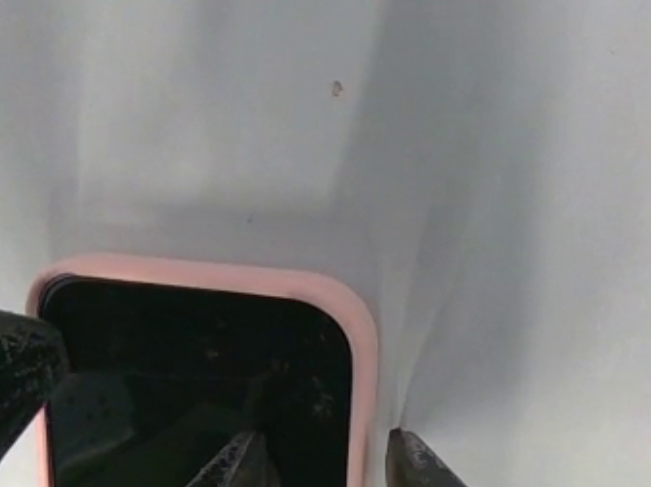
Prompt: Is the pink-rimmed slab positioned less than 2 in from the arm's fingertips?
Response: yep

